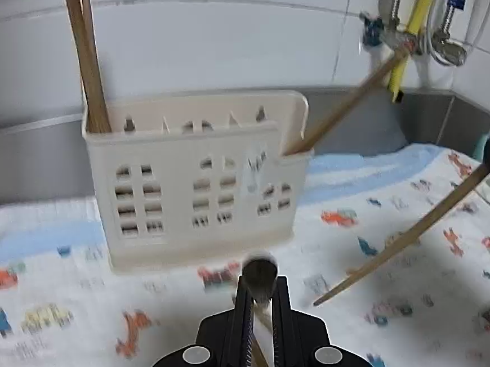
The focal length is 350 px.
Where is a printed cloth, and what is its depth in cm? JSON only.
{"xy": [440, 313], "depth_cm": 30.5}
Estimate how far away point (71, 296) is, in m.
0.27
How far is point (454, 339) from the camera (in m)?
0.28
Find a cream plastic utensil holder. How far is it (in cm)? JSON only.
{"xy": [192, 177], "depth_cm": 26.4}
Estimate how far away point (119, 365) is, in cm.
22.8
